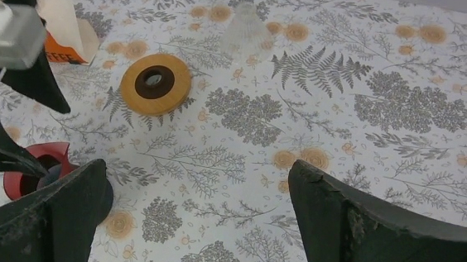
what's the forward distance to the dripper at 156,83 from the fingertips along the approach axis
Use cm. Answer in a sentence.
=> Depth-wise, along the approach, the dripper at 156,83 lies in front of the fingers by 31.9 centimetres.
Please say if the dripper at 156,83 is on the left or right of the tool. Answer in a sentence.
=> To grasp the dripper at 156,83, the jaws have to slide left.
